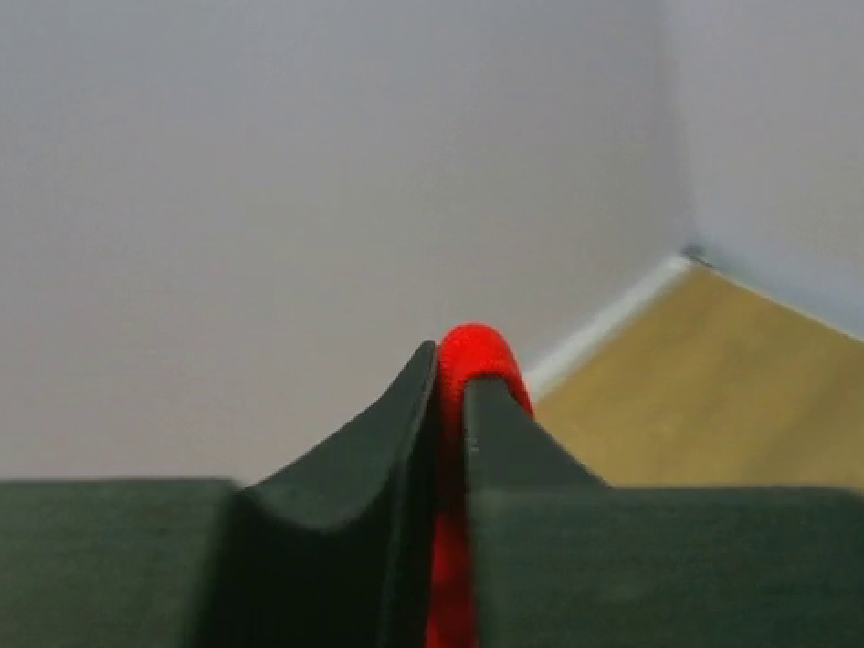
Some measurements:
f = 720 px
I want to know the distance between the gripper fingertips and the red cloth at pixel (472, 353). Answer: 20 mm.
